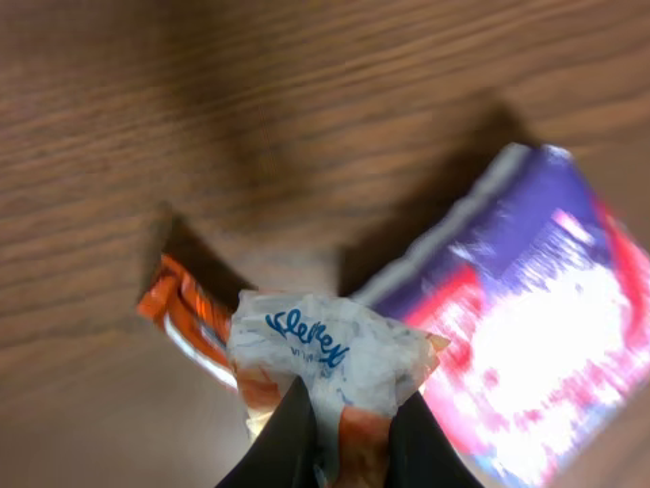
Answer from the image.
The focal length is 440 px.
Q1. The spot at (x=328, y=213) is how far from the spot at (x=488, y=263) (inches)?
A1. 3.4 in

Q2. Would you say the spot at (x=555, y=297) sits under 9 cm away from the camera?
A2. No

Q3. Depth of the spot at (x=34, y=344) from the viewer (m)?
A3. 0.222 m

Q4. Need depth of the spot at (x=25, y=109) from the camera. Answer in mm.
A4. 208 mm

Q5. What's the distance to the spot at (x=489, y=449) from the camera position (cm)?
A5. 20.2 cm

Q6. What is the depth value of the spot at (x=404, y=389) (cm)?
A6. 7.9 cm

